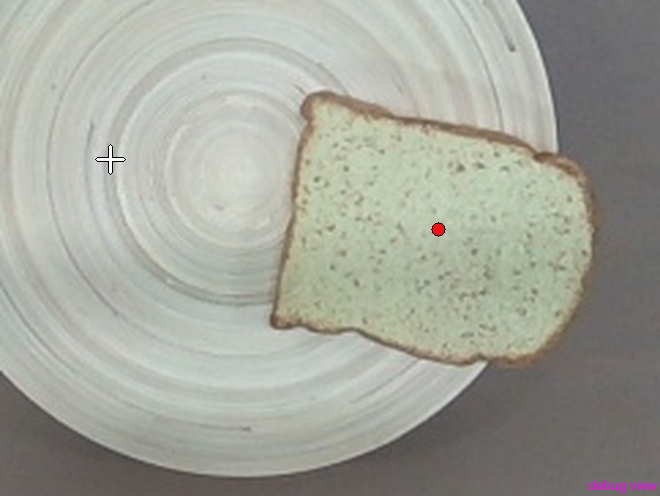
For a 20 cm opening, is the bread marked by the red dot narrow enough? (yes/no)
Yes
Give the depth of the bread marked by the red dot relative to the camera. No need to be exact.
Approx. 49 cm
